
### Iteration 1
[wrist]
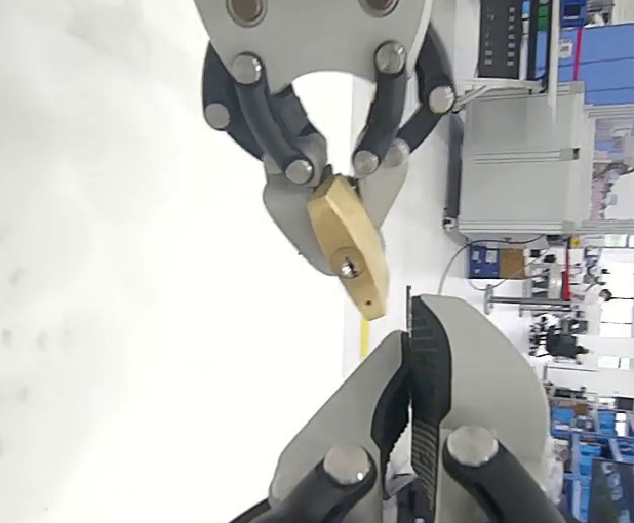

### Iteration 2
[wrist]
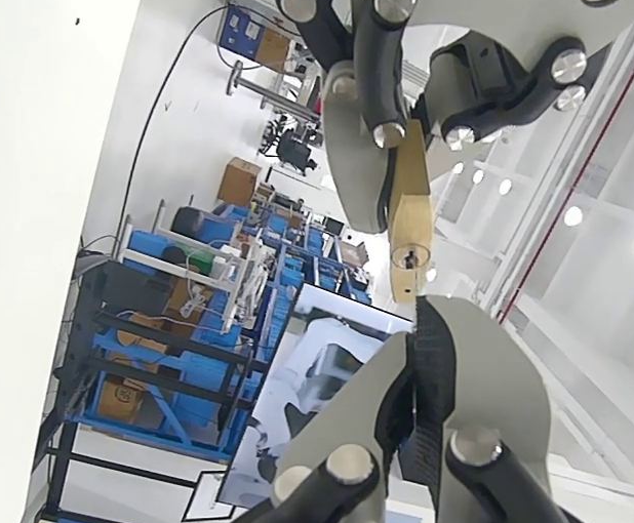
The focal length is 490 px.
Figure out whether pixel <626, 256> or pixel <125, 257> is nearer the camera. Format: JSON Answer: {"result": "pixel <125, 257>"}
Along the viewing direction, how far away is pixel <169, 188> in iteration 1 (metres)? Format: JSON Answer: {"result_m": 0.350}
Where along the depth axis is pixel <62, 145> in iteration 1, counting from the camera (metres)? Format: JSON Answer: {"result_m": 0.286}
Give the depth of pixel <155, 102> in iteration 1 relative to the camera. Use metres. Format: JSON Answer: {"result_m": 0.339}
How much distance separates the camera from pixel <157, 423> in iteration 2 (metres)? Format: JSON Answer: {"result_m": 3.043}
